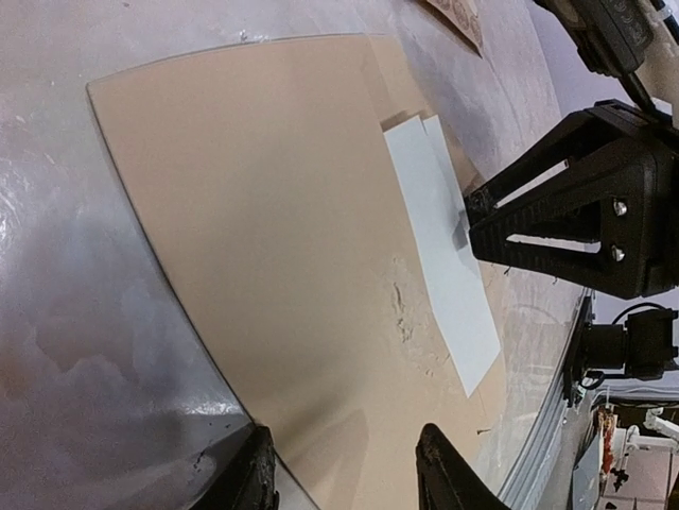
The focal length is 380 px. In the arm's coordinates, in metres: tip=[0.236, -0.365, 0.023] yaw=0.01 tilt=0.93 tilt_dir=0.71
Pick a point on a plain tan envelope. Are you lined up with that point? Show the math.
Plain tan envelope: at (248, 149)
Spot straight below the gripper: (305, 427)
Gap right in the image ~ -0.019 m
Gap up in the image ~ 0.080 m
Image right, in the arm's axes = (cos(yaw), sin(yaw)) = (cos(0.01), sin(0.01)) = (1.000, 0.010)
Image up, in the arm's axes = (-sin(yaw), cos(yaw)) = (-0.010, 1.000)
Move = gap right * image right + gap up * image up = -0.019 * (1.000, 0.010) + 0.080 * (-0.010, 1.000) = (-0.020, 0.080) m
New position = tip + move = (0.236, -0.365) + (-0.020, 0.080) = (0.216, -0.285) m
Distance to move = sqrt((-0.020)**2 + 0.080**2) = 0.082 m
Lined up (within 0.02 m)? 0.082 >= 0.02, so no
